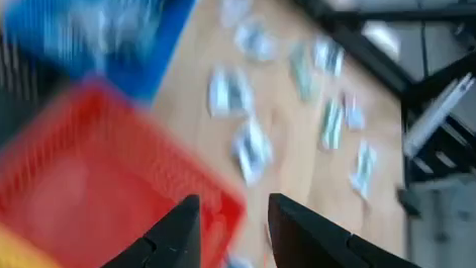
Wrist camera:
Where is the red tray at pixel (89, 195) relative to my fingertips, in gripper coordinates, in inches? left by 3.9, down by 2.6, forward by 5.1
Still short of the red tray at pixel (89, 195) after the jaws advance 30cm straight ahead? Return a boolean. False
